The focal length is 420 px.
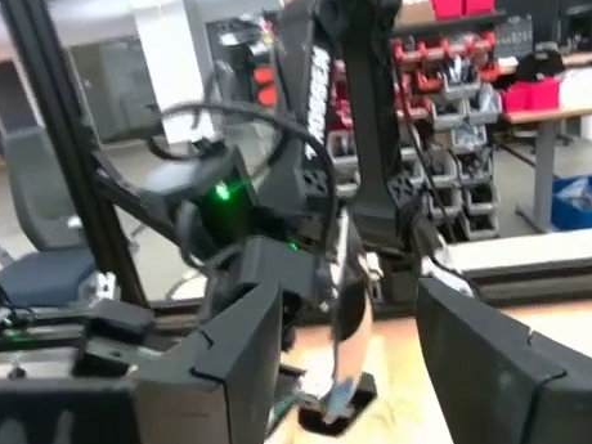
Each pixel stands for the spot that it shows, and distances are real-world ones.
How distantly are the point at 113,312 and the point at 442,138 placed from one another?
201.4 centimetres

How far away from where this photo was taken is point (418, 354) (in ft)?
1.48

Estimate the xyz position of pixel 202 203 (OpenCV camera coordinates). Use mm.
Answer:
(-63, -12, 285)

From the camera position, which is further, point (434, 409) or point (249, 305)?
point (434, 409)

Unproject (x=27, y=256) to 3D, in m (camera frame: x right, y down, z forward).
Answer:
(-1.284, 0.166, 2.006)

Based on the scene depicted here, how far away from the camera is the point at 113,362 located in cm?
24.8

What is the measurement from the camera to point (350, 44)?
1.371 feet

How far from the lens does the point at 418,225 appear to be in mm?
496

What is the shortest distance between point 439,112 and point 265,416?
6.813 feet

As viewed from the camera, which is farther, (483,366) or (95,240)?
(95,240)

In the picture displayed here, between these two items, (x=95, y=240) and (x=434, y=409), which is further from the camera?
(x=95, y=240)

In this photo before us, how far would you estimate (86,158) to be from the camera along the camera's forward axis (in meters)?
0.47

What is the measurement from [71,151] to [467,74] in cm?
183.8

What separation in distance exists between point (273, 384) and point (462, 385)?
4.0 centimetres

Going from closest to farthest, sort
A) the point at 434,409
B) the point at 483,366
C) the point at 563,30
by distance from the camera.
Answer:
the point at 483,366 → the point at 434,409 → the point at 563,30

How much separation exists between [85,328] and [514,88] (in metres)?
2.18

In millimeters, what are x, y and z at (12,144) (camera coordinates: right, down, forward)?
(-1284, -350, 1899)

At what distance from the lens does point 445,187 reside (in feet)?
6.75

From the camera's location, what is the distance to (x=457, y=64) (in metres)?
1.85

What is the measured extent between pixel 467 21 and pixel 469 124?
1.464 ft

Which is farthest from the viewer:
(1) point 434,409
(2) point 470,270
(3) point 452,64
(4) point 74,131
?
(3) point 452,64

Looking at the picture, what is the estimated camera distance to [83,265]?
1768mm

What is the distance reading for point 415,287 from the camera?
51.2cm
